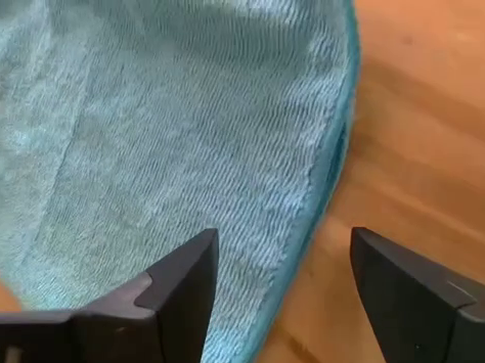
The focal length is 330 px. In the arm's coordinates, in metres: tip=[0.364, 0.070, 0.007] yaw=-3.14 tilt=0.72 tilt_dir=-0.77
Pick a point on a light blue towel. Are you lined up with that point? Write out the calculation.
Light blue towel: at (159, 133)
Going straight down, the gripper lands at: (301, 240)
Error right in the image ≈ -0.071 m
Error up in the image ≈ 0.048 m
Image right, in the arm's axes = (cos(yaw), sin(yaw)) = (cos(-3.14), sin(-3.14)) = (-1.000, -0.002)
Image up, in the arm's axes = (-sin(yaw), cos(yaw)) = (0.002, -1.000)
Move = error right · image right + error up · image up = -0.071 · (-1.000, -0.002) + 0.048 · (0.002, -1.000) = (0.071, -0.048) m
New position = tip + move = (0.364, 0.070) + (0.071, -0.048) = (0.435, 0.022) m
Length of the move = √(0.071² + (-0.048)²) = 0.086 m
Lined up (within 0.02 m)? 0.086 ≥ 0.02, so no
